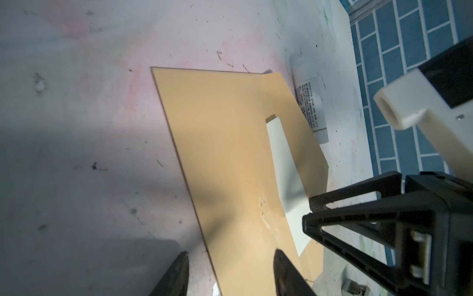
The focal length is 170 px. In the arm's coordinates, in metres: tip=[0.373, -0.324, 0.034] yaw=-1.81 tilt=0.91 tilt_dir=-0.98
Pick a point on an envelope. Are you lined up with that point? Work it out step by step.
Envelope: pixel (225, 153)
Going straight down, the gripper lands at: (208, 249)
Offset right in the picture ≈ 0.013 m
Offset up in the picture ≈ 0.061 m
Picture right, in the arm's axes = (cos(yaw), sin(yaw)) = (cos(-1.81), sin(-1.81)) = (-0.237, -0.972)
Picture up, in the arm's axes = (-sin(yaw), cos(yaw)) = (0.972, -0.237)
Move = offset right × picture right + offset up × picture up = 0.013 × (-0.237, -0.972) + 0.061 × (0.972, -0.237) = (0.056, -0.027) m
Target = tip + move = (0.373, -0.324) + (0.056, -0.027) = (0.429, -0.351) m
Distance to move = √(0.056² + (-0.027)²) = 0.062 m
Lined up (within 0.02 m)? 0.062 ≥ 0.02, so no
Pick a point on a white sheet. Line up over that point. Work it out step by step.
White sheet: pixel (284, 164)
Going straight down, the gripper lands at: (208, 249)
Offset right in the picture ≈ 0.092 m
Offset up in the picture ≈ 0.061 m
Picture right, in the arm's axes = (cos(yaw), sin(yaw)) = (cos(-1.81), sin(-1.81)) = (-0.237, -0.972)
Picture up, in the arm's axes = (-sin(yaw), cos(yaw)) = (0.972, -0.237)
Move = offset right × picture right + offset up × picture up = 0.092 × (-0.237, -0.972) + 0.061 × (0.972, -0.237) = (0.037, -0.104) m
Target = tip + move = (0.373, -0.324) + (0.037, -0.104) = (0.410, -0.428) m
Distance to move = √(0.037² + (-0.104)²) = 0.110 m
Lined up to begin with (within 0.02 m)? 0.110 ≥ 0.02, so no
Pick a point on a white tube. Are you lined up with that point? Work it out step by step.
White tube: pixel (308, 100)
Going straight down, the gripper lands at: (208, 249)
Offset right in the picture ≈ 0.123 m
Offset up in the picture ≈ 0.133 m
Picture right, in the arm's axes = (cos(yaw), sin(yaw)) = (cos(-1.81), sin(-1.81)) = (-0.237, -0.972)
Picture up, in the arm's axes = (-sin(yaw), cos(yaw)) = (0.972, -0.237)
Move = offset right × picture right + offset up × picture up = 0.123 × (-0.237, -0.972) + 0.133 × (0.972, -0.237) = (0.100, -0.151) m
Target = tip + move = (0.373, -0.324) + (0.100, -0.151) = (0.473, -0.475) m
Distance to move = √(0.100² + (-0.151)²) = 0.181 m
Lined up (within 0.02 m)? 0.181 ≥ 0.02, so no
